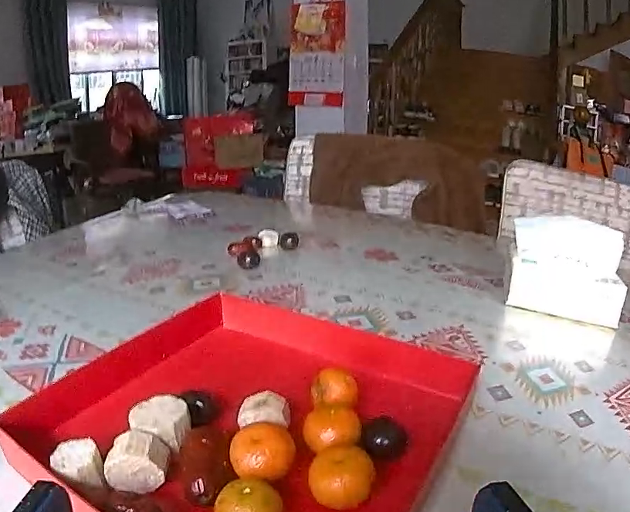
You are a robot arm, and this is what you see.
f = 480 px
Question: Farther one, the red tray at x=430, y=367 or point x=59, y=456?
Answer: The red tray at x=430, y=367.

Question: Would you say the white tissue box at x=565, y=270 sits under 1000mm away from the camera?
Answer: Yes.

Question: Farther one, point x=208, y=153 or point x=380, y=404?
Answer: Point x=208, y=153.

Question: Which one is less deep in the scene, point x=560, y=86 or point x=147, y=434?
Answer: Point x=147, y=434.

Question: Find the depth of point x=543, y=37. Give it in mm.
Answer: 4092mm.

